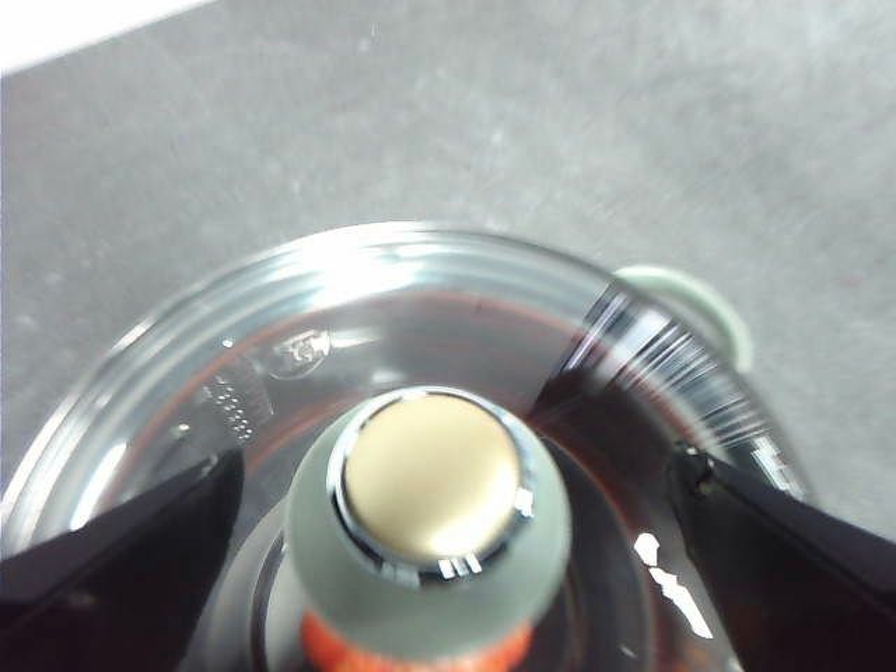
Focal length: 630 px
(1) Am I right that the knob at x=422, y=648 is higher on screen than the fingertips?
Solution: No.
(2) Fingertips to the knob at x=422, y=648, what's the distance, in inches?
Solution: 1.8 in in a straight line.
